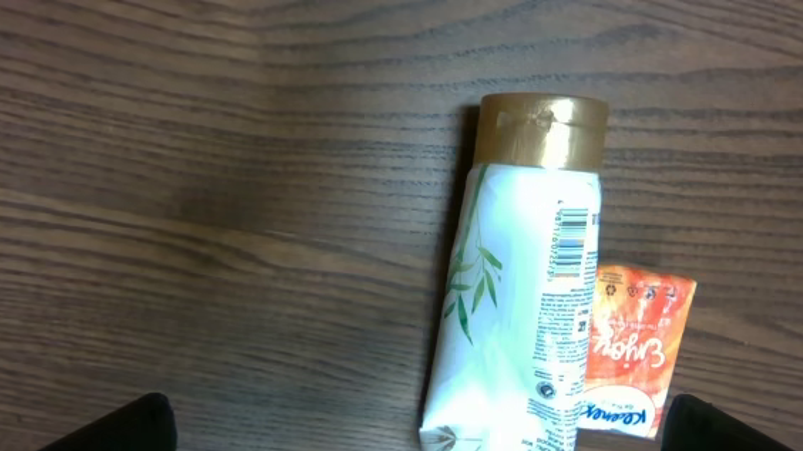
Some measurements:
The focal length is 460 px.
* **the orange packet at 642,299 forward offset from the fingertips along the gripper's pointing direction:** 3.7 inches.
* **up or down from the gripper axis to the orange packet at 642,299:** Down.
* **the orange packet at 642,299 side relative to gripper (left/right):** Right.
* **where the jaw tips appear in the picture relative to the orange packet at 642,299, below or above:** Below.
